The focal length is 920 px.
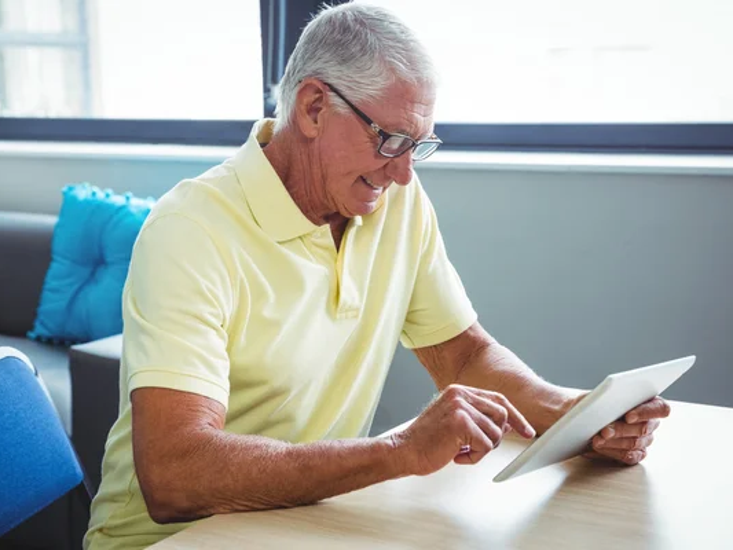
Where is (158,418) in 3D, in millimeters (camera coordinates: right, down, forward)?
(-252, 174, 1113)

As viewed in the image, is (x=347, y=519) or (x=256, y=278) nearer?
(x=347, y=519)

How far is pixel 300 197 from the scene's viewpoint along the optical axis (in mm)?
1414

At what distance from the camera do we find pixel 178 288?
119 cm

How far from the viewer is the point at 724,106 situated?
7.84 ft

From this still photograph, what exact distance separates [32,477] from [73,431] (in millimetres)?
1181

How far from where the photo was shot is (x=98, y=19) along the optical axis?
345 centimetres

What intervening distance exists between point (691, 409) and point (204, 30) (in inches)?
92.8

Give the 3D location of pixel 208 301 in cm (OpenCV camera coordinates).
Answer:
(-21, 4, 121)

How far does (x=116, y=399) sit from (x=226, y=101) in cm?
136

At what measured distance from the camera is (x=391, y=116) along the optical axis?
133cm

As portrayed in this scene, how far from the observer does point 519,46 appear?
2.60 metres

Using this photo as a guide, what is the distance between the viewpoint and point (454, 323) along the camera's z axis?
1.61 meters

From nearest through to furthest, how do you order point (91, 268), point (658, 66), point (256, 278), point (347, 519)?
point (347, 519) < point (256, 278) < point (658, 66) < point (91, 268)

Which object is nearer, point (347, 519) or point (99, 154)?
point (347, 519)

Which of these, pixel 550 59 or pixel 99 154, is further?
pixel 99 154

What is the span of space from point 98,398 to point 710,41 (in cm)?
179

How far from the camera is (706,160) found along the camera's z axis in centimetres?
231

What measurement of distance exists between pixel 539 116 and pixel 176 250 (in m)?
1.65

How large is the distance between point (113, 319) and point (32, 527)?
0.64m

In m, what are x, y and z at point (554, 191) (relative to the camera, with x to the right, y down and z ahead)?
(0.48, -0.21, 2.37)

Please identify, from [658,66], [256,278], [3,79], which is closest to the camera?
[256,278]

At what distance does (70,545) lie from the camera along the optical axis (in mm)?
1521
